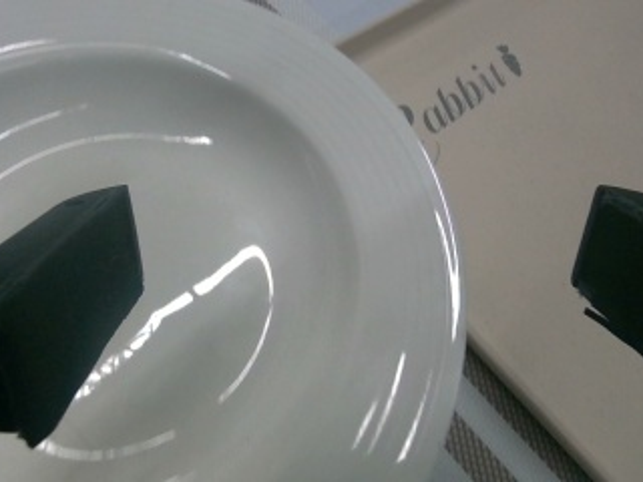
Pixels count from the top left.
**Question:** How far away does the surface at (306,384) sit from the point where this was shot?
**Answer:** 0.132m

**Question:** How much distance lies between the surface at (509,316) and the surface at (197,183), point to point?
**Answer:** 0.125m

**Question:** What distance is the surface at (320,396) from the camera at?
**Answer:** 0.126m

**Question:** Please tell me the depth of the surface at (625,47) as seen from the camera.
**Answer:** 0.229m

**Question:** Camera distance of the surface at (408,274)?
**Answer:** 0.132m

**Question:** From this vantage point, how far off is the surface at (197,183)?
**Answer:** 0.162m

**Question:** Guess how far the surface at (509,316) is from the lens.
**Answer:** 0.160m

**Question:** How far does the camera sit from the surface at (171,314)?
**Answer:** 0.144m

